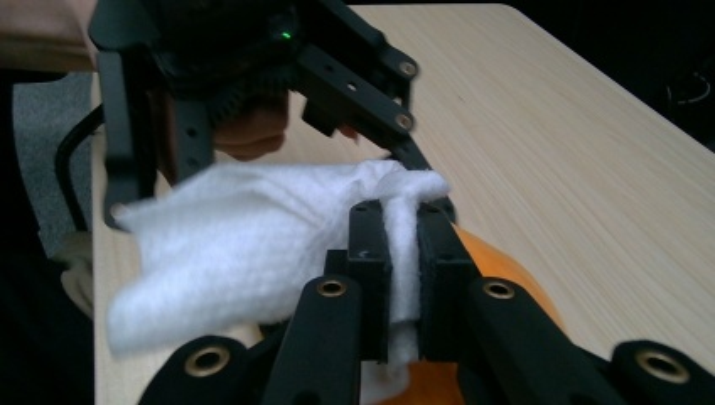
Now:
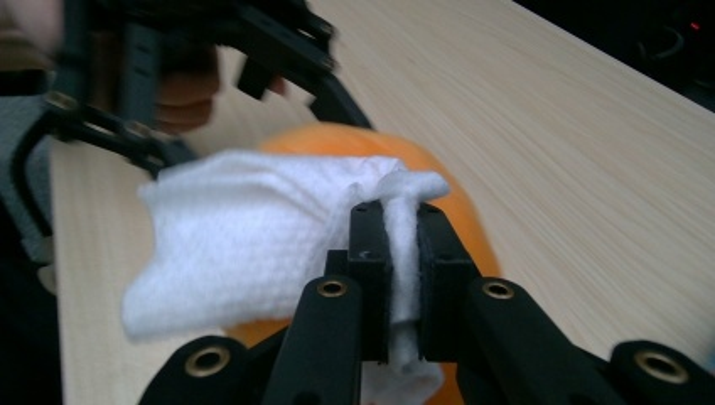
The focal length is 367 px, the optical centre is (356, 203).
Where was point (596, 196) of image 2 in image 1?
[646, 272]
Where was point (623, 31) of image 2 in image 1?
[653, 73]
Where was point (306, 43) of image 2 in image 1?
moved
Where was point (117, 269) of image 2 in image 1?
hidden
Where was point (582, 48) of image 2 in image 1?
[631, 102]
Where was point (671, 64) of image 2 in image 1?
[697, 112]
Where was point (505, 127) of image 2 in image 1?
[554, 183]
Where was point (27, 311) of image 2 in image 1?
[50, 322]
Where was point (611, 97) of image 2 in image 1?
[661, 160]
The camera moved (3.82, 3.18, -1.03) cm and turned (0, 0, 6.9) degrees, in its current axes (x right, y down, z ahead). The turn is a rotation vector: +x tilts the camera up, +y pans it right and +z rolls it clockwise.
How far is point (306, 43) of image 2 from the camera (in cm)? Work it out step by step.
Match in image 1: it moved, so can't triangulate
Depth by eye ≈ 17.2 cm
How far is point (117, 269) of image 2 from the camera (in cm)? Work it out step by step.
Match in image 1: hidden, so can't triangulate
Depth by eye ≈ 22.0 cm
